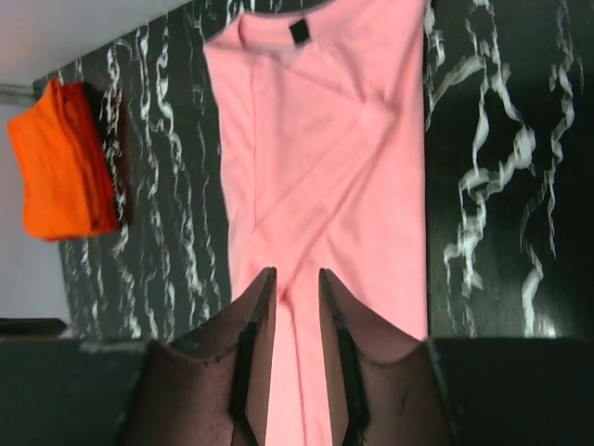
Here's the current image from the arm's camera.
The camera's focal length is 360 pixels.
the point at 128,180 range from camera: 50.3cm
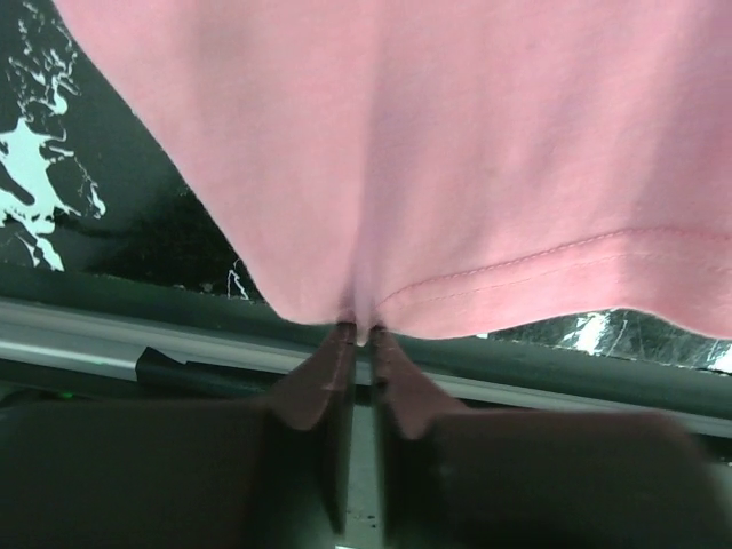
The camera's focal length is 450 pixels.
the point at 578,85 range from camera: 9.3cm
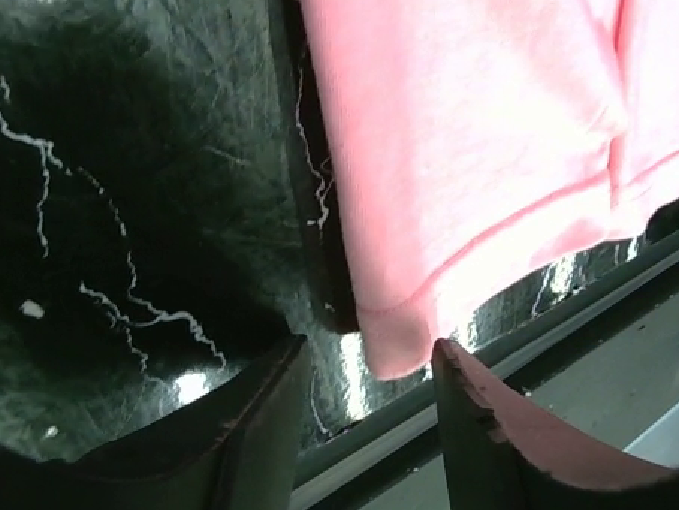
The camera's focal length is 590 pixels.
the point at 358,271 range from camera: 14.3cm
